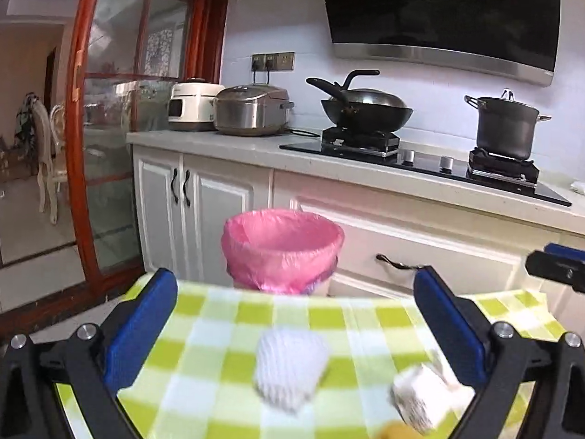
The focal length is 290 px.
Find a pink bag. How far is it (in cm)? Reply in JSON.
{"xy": [262, 258], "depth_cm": 48.6}
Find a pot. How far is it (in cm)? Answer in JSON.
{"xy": [507, 124], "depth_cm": 60.9}
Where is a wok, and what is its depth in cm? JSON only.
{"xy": [362, 118], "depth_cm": 80.2}
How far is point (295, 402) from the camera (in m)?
0.245
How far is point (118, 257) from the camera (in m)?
1.321
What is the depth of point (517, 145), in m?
0.608
